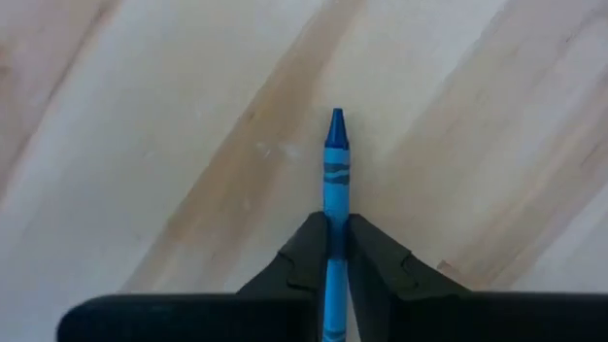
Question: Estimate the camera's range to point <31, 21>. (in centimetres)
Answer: About 7.5 cm

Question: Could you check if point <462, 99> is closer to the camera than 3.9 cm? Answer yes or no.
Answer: No

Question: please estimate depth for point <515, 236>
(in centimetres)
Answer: About 9.7 cm

